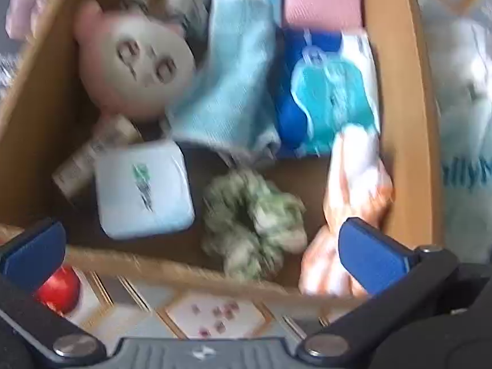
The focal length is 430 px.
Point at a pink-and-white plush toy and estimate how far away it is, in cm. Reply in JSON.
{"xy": [135, 59], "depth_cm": 31.8}
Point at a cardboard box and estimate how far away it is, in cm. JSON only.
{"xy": [47, 115], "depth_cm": 30.3}
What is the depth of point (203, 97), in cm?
33.9
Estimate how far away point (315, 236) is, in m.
0.312
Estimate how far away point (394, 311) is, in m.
0.068
